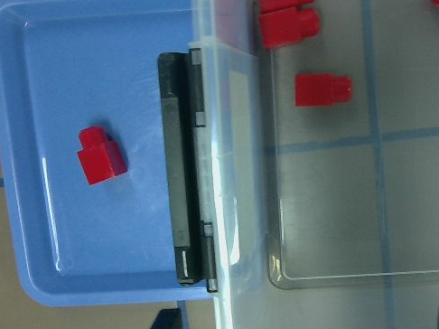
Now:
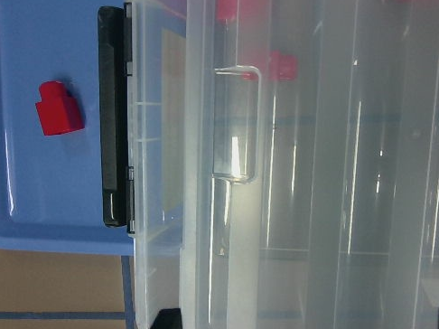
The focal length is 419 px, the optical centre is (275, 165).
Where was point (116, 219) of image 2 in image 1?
[191, 276]
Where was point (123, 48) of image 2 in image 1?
[186, 95]
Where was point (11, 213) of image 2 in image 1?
[58, 267]
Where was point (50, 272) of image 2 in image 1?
[103, 324]
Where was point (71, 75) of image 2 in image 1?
[109, 117]
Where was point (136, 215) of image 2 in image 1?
[218, 274]
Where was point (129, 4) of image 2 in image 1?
[196, 50]
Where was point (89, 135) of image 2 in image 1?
[134, 178]
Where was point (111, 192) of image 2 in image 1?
[184, 249]
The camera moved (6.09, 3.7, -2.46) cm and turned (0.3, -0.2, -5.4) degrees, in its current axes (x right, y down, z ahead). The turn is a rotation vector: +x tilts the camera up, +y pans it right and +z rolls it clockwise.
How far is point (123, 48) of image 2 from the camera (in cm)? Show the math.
Match in image 1: (186, 95)
Lens distortion: small
Without the rotation = (186, 95) rotated by (-0.3, 0.2, 5.4) degrees = (194, 89)
Parallax in x = 194 − 123 = 71 px
Pixels from centre = 194 − 275 = -81 px
Depth = (focal length × move right − pixels from centre × move ahead) ÷ parallax = (419 × 6.09 − (-81) × (-2.46)) ÷ 71 = (2551.71 − 199.26) ÷ 71 = 2352.45 ÷ 71 = 33.1 cm
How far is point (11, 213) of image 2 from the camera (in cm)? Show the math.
Match in image 1: (58, 267)
Lens distortion: small
Without the rotation = (58, 267) rotated by (-0.3, 0.2, 5.4) degrees = (51, 248)
Parallax in x = 51 − 11 = 40 px
Pixels from centre = 51 − 275 = -224 px
Depth = (focal length × move right − pixels from centre × move ahead) ÷ parallax = (419 × 6.09 − (-224) × (-2.46)) ÷ 40 = (2551.71 − 551.04) ÷ 40 = 2000.67 ÷ 40 = 50.0 cm
